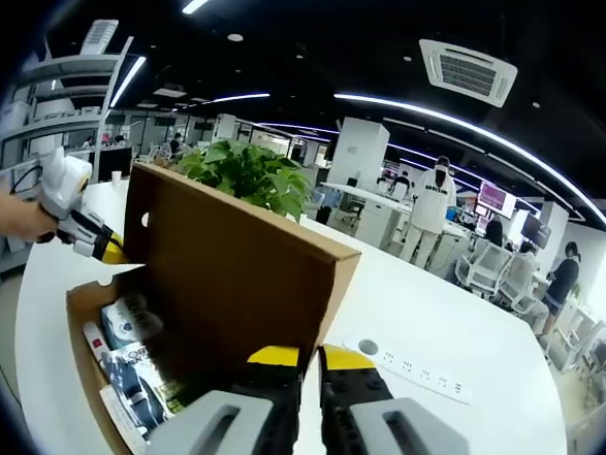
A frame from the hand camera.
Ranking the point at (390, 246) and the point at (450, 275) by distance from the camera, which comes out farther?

point at (390, 246)

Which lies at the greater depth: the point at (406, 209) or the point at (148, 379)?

point at (406, 209)

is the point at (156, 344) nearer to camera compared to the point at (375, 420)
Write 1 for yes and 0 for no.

0

